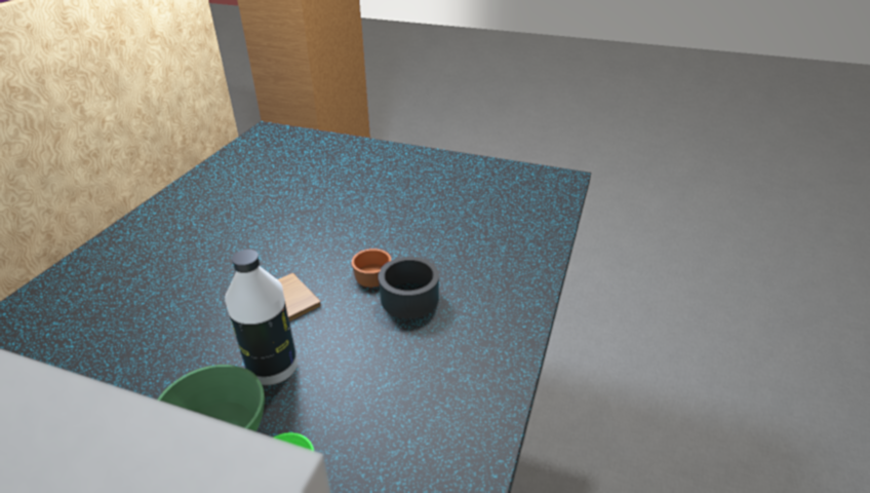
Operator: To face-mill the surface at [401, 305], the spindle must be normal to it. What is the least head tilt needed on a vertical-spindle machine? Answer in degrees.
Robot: about 90 degrees
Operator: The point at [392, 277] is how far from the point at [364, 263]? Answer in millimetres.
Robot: about 77 millimetres
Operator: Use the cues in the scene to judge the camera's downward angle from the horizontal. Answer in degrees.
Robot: about 36 degrees
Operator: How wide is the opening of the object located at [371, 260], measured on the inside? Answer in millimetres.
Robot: about 58 millimetres
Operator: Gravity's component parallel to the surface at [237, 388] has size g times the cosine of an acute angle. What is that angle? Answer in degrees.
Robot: about 24 degrees
